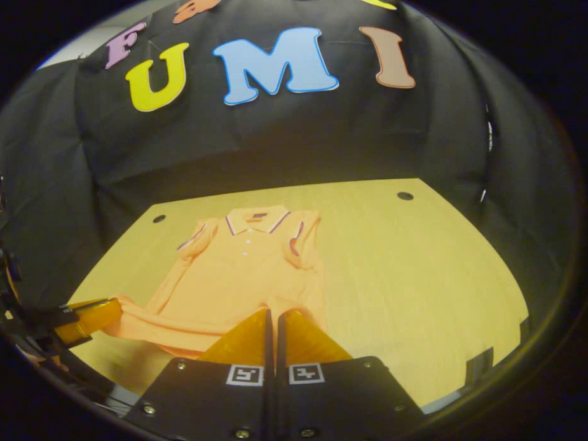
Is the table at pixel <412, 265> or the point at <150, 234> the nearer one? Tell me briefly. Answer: The table at pixel <412, 265>, it seems.
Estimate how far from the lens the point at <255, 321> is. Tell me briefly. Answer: 0.116 m.
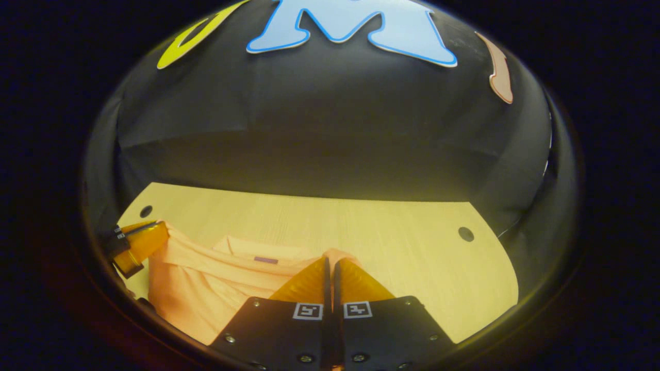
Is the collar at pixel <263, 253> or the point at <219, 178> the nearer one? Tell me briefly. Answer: The collar at pixel <263, 253>, it seems.
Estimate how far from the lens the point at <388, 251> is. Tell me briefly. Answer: 0.263 m.
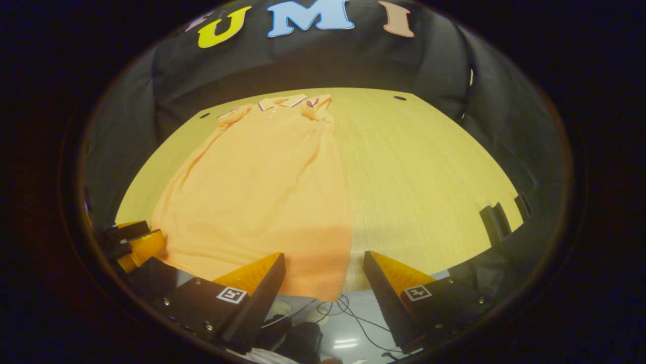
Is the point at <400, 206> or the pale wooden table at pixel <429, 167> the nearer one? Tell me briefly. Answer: The point at <400, 206>, it seems.
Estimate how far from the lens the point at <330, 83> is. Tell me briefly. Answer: 0.578 m.
